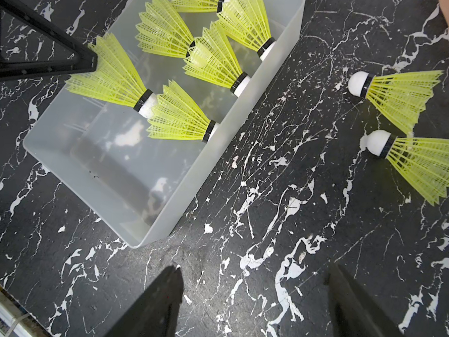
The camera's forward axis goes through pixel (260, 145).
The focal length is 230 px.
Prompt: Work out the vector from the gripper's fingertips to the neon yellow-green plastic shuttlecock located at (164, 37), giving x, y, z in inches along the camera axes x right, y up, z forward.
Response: [-4.0, 6.6, 6.3]

